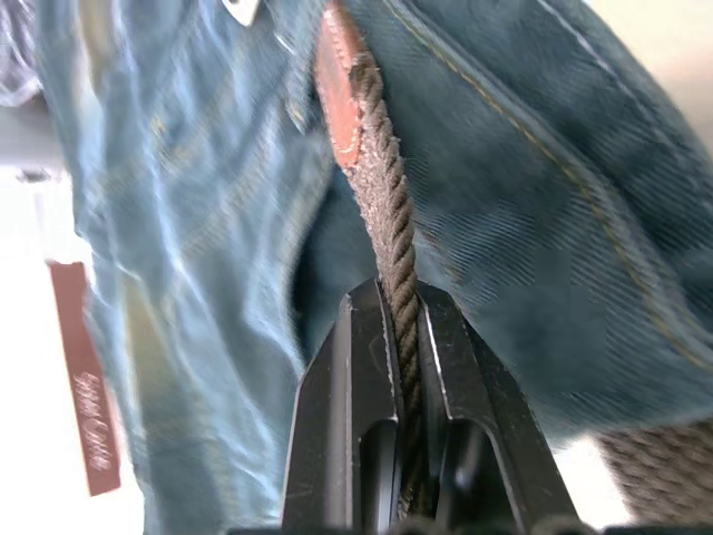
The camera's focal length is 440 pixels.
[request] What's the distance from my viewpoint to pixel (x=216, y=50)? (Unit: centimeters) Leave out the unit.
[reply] 18.9
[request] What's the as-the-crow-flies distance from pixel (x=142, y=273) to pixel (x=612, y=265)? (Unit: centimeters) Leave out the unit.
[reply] 28.1
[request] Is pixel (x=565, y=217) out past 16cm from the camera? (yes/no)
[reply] No.
